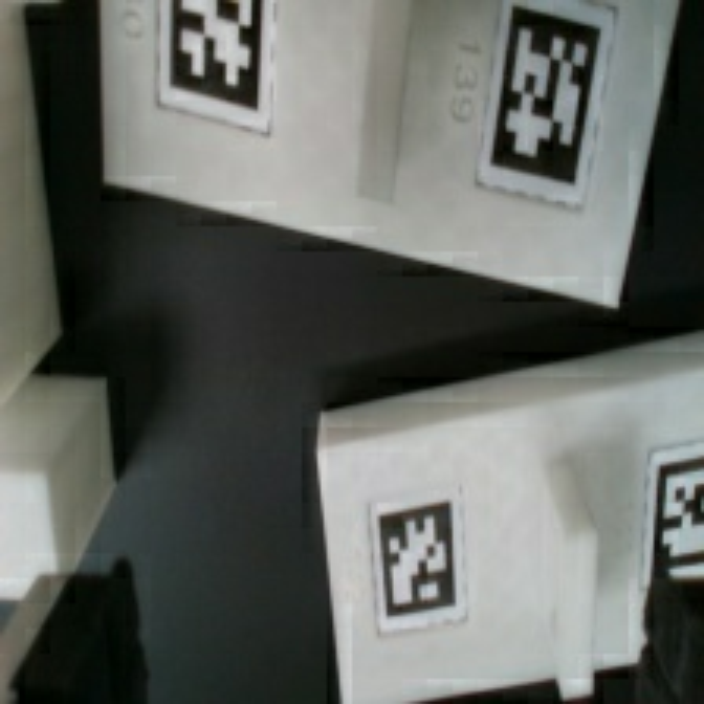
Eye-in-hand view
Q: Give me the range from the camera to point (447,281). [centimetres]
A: 13.5 centimetres.
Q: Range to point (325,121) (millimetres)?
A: 114 millimetres.
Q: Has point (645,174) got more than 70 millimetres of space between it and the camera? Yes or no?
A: Yes.
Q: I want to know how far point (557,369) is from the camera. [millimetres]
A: 135 millimetres.
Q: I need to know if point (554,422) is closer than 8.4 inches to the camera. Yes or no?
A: Yes.
